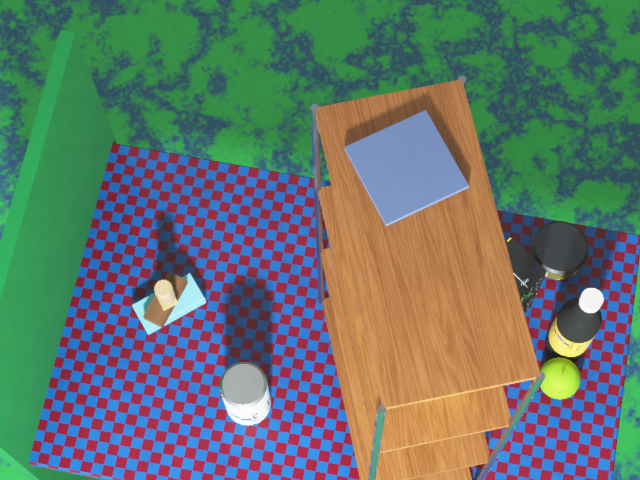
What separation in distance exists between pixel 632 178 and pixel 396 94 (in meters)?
1.803

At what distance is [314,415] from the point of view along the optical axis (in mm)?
2015

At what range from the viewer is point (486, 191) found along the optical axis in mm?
1393

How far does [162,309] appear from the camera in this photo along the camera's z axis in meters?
2.029

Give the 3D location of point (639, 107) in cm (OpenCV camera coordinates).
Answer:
(73.7, -30.6, 317.8)

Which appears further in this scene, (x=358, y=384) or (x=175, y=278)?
(x=175, y=278)

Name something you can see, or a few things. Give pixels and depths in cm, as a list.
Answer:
- tile (406, 167): 139.6 cm

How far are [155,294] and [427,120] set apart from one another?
0.731 meters

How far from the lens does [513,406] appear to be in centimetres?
201.6

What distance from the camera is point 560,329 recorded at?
1922 millimetres

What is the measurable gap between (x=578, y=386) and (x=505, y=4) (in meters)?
1.499

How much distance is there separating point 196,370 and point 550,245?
55.9 cm

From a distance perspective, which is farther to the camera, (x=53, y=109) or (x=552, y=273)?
(x=552, y=273)

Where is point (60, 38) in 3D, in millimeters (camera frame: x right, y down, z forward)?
(-346, -269, 1839)

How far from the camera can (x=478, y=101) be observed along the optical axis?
3.188 metres

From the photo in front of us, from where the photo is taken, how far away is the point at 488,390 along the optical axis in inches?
61.21

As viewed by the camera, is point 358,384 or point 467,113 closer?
point 467,113

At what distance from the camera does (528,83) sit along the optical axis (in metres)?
3.202
